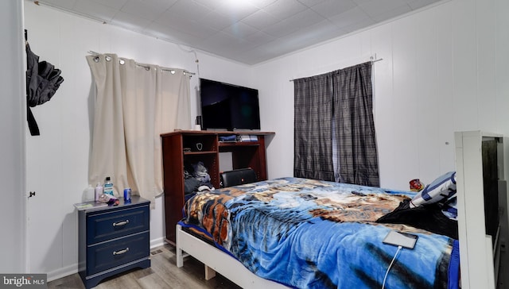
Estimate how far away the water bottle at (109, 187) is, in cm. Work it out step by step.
Edges: (108, 176), (109, 195)
Real size ≈ 19.5 cm
Apparent size = sqrt((109 - 108)^2 + (195 - 176)^2) = 19 px
Focal length ≈ 230 px
Depth = focal length * real size / apparent size = 230 * 19.5 / 19 = 236.1 cm
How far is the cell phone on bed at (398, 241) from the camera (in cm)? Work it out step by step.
Edges: (385, 237), (416, 243)
Real size ≈ 14.8 cm
Apparent size = sqrt((416 - 385)^2 + (243 - 237)^2) = 32 px
Depth = focal length * real size / apparent size = 230 * 14.8 / 32 = 106.4 cm
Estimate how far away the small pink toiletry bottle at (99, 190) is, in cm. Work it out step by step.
Edges: (98, 182), (98, 201)
Real size ≈ 18.7 cm
Apparent size = 201 - 182 = 19 px
Depth = focal length * real size / apparent size = 230 * 18.7 / 19 = 226.4 cm
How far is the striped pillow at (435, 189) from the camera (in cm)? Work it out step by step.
Edges: (409, 204), (456, 182)
Real size ≈ 29.4 cm
Apparent size = sqrt((456 - 409)^2 + (204 - 182)^2) = 52 px
Depth = focal length * real size / apparent size = 230 * 29.4 / 52 = 130.0 cm
